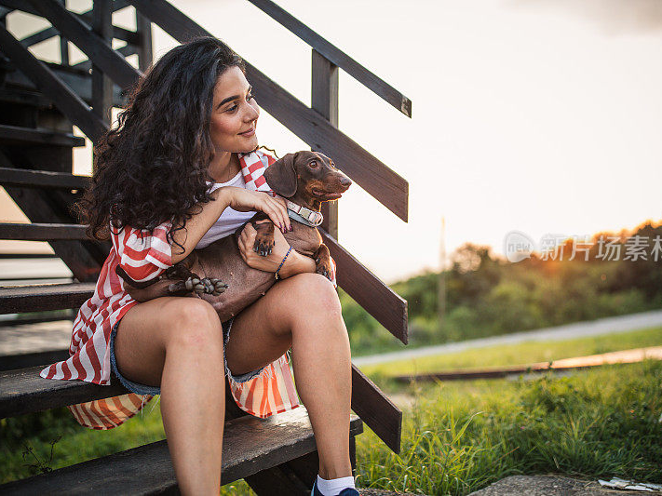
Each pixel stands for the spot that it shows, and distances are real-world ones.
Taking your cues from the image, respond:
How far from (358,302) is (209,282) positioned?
649 mm

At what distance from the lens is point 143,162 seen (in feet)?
5.38

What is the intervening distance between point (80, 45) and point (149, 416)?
3.07 metres

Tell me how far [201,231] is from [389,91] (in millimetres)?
762

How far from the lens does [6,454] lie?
3.88m

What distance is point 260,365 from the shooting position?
68.6 inches

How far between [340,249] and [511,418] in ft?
3.89

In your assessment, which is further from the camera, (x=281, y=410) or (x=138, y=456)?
(x=281, y=410)

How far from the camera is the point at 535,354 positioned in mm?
7920

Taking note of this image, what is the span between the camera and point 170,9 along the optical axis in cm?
240

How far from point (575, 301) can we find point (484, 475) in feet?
50.4

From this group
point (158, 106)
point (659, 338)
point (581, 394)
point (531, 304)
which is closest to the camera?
point (158, 106)

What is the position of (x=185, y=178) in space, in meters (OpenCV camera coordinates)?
(-0.41, -0.20, 1.59)

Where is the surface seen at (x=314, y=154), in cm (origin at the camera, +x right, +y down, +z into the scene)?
(-5, -30, 177)

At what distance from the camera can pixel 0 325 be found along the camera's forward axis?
5.34 metres

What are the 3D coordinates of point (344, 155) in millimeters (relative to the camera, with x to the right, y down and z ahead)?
(49, -320, 1945)

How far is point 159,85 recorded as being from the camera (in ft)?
5.66

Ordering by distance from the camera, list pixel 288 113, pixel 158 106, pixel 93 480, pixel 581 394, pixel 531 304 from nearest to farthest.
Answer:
pixel 93 480 < pixel 158 106 < pixel 288 113 < pixel 581 394 < pixel 531 304

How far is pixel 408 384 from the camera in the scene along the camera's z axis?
218 inches

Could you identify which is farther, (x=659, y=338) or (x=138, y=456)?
(x=659, y=338)

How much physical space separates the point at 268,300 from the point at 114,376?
19.2 inches

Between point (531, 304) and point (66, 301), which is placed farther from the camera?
point (531, 304)

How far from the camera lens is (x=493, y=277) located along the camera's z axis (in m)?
17.8
